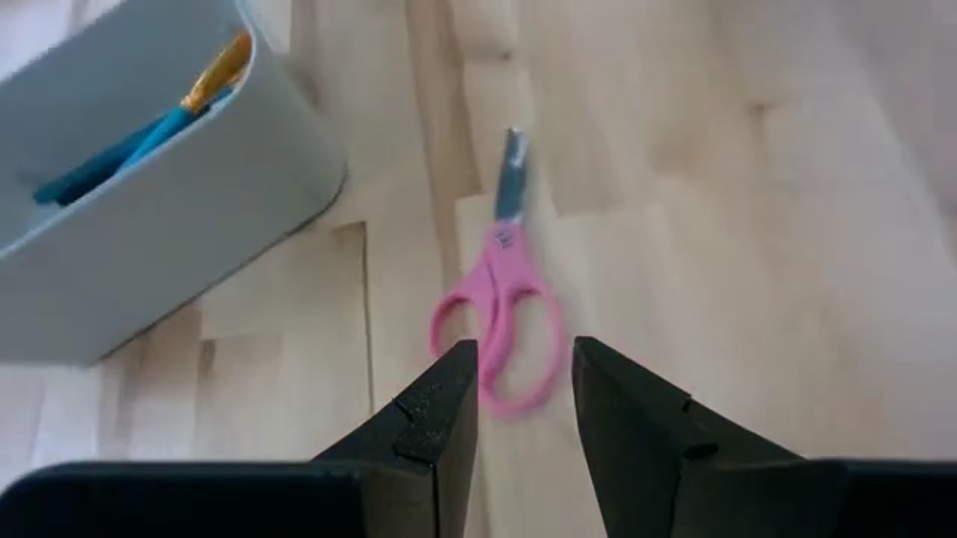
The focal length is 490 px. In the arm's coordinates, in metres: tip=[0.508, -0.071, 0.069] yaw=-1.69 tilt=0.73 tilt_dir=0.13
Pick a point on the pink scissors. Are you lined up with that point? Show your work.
Pink scissors: pixel (504, 307)
Where the gripper would land if it went straight down: (558, 396)
Gap right in the picture ≈ -0.019 m
Gap up in the picture ≈ 0.036 m
Picture right, in the arm's axes = (cos(yaw), sin(yaw)) = (cos(-1.69), sin(-1.69)) = (-0.119, -0.993)
Picture up, in the arm's axes = (-sin(yaw), cos(yaw)) = (0.993, -0.119)
Move = gap right × picture right + gap up × picture up = -0.019 × (-0.119, -0.993) + 0.036 × (0.993, -0.119) = (0.038, 0.015) m
Goal = tip + move = (0.508, -0.071) + (0.038, 0.015) = (0.546, -0.056) m
Length of the move = √(0.038² + 0.015²) = 0.041 m
Lined up (within 0.02 m)? 0.041 ≥ 0.02, so no
